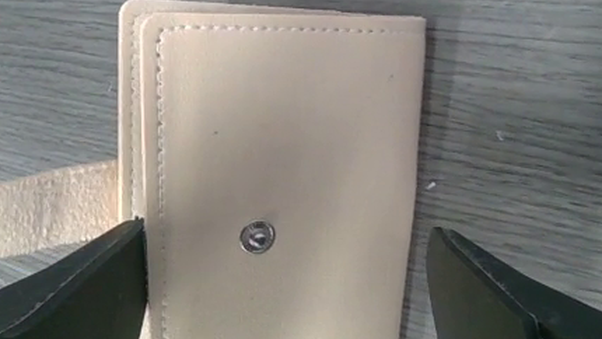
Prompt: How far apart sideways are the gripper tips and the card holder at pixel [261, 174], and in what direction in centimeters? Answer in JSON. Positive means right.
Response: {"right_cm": -0.5}

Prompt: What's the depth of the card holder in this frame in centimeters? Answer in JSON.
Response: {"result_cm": 14.6}

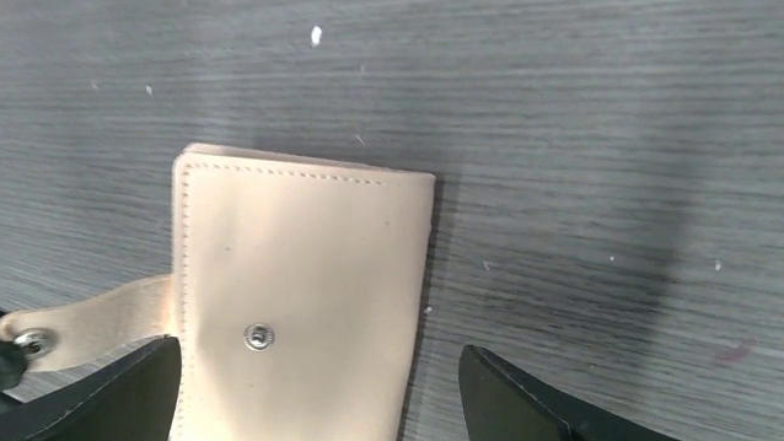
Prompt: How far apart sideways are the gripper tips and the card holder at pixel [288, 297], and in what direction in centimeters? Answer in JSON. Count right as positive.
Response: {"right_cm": -0.8}

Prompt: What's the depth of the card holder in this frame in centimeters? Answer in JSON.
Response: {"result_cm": 15.8}

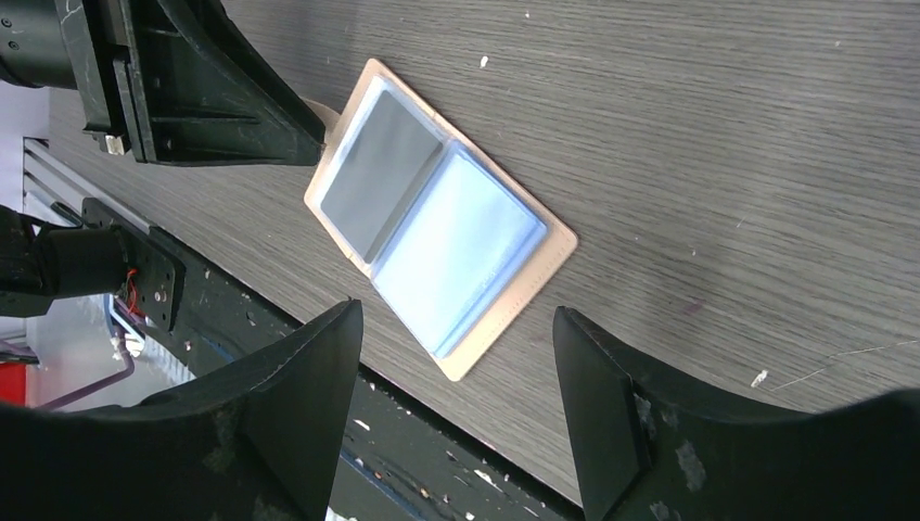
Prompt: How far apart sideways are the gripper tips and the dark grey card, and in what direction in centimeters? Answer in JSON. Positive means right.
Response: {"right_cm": -3.8}

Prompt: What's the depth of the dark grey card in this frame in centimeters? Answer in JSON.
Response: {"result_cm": 26.8}

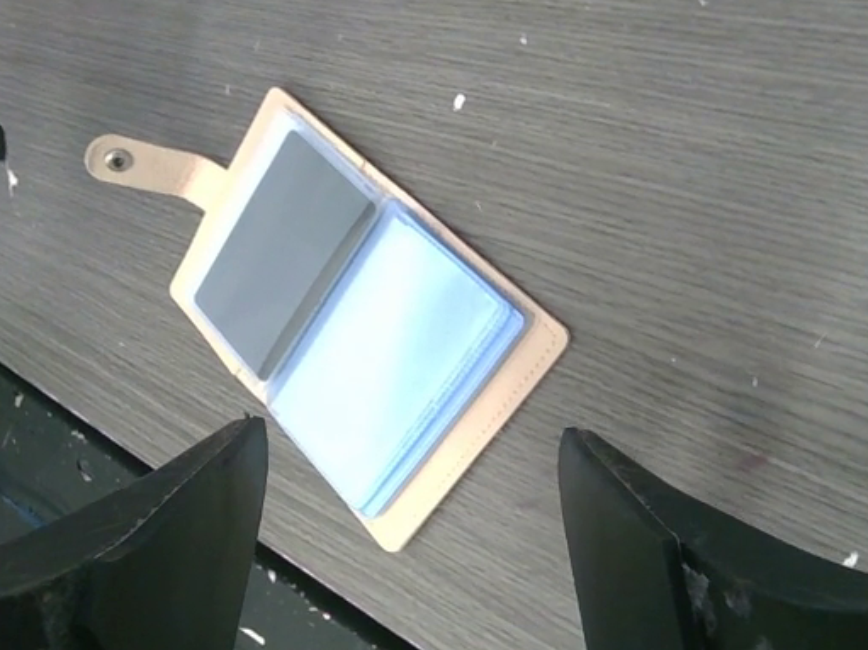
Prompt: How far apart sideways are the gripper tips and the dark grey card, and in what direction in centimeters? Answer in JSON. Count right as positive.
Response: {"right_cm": -4.2}

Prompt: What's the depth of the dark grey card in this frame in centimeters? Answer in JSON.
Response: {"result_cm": 27.9}

